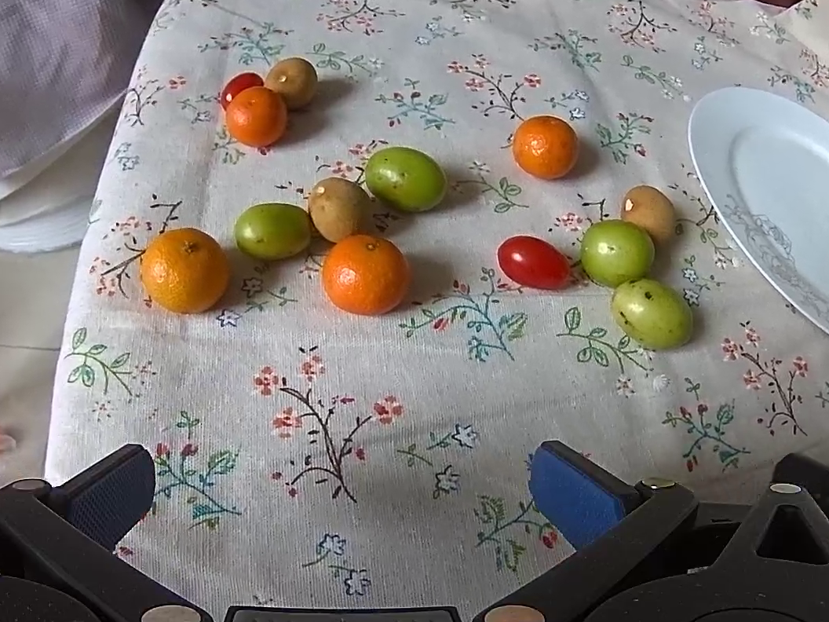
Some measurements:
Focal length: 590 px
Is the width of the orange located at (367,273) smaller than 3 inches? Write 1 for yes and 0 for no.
1
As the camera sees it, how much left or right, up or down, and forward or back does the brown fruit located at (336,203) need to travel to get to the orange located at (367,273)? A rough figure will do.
right by 0 inches, then down by 1 inch, then back by 1 inch
